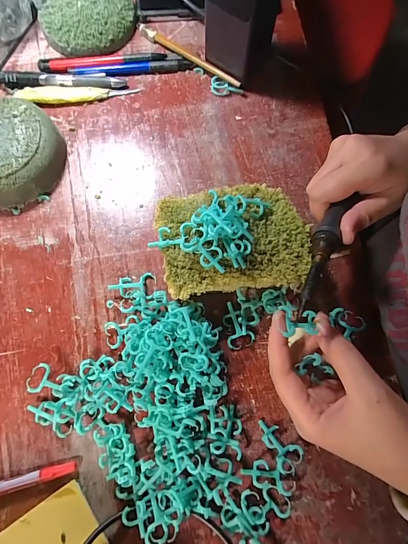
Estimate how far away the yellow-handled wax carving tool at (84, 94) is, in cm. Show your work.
Edges: (14, 92), (139, 92)
Actual size across the line of sight ≈ 13.7 cm
Size in pixels = 139 − 14 = 125 px
Focal length ≈ 320 px
Distance from the camera = focal length × actual size ÷ size in pixels = 320 × 13.7 ÷ 125 = 35.1 cm
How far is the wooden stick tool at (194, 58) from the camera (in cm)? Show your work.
Edges: (138, 27), (238, 87)
Actual size across the line of sight ≈ 13.0 cm
Size in pixels = √((238 − 138)² + (87 − 27)²) = 117 px
Distance from the camera = focal length × actual size ÷ size in pixels = 320 × 13.0 ÷ 117 = 35.6 cm
